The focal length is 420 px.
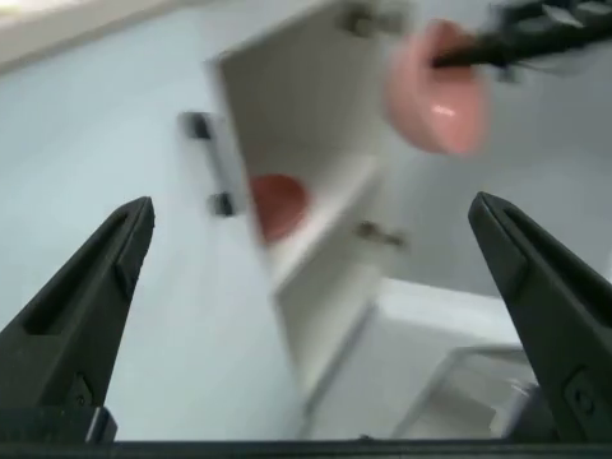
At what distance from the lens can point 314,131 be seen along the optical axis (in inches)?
29.32

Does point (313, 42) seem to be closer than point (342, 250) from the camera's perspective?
Yes

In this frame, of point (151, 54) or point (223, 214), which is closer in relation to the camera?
point (151, 54)

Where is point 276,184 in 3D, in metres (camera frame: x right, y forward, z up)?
(-0.047, 0.641, 0.070)

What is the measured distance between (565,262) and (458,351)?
771 mm

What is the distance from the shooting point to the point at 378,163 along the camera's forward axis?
723 millimetres

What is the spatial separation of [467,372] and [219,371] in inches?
20.28

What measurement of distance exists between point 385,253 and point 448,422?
1.047 feet

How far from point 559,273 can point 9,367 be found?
0.371 ft

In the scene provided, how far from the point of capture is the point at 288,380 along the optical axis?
61.8 centimetres

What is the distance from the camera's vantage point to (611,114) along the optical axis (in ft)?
1.855

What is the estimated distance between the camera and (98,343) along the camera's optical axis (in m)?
0.088

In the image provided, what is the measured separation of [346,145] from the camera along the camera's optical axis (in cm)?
73.7

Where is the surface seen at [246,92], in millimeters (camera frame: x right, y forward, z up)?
(-108, 752, 249)

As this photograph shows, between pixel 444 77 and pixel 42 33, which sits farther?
pixel 444 77

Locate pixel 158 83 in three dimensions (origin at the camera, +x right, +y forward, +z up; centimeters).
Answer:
(-10.1, 28.1, 10.0)

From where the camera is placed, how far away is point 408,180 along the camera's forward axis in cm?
73.1

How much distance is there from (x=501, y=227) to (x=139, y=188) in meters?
0.246

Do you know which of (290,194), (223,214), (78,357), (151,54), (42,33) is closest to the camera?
(78,357)

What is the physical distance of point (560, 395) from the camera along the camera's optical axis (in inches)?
3.57

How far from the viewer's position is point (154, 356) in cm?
34.3

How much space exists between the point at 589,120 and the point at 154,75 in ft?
1.885

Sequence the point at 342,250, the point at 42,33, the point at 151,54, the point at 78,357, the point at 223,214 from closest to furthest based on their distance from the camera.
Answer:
the point at 78,357
the point at 42,33
the point at 151,54
the point at 223,214
the point at 342,250
